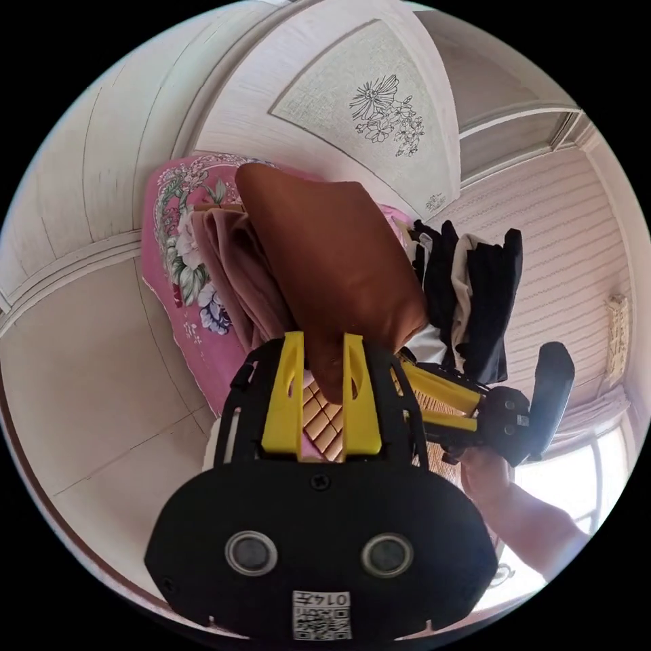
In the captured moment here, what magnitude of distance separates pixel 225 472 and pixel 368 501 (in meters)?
0.044

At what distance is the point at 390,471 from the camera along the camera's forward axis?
4.8 cm

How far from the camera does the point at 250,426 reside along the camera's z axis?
65 millimetres

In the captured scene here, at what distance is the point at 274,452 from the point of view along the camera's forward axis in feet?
0.194

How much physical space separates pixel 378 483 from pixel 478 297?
382 mm

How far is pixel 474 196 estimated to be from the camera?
1222 millimetres

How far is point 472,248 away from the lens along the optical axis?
0.328 meters

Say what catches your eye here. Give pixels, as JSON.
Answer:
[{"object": "brown long pants", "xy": [326, 258]}, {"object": "pink flowered sheet", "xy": [183, 258]}, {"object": "bright window", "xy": [576, 474]}, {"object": "mauve-brown garment", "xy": [230, 271]}]

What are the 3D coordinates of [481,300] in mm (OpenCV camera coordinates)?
(287, -60, 289)

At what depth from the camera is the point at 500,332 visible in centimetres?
26.5

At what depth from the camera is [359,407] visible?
0.247 feet

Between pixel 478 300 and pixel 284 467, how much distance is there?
15.63 inches

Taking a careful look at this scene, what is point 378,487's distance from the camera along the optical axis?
0.044 meters

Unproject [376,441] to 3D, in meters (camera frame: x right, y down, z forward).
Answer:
(0.017, 0.040, 0.062)

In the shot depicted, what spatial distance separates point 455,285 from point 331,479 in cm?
40.5
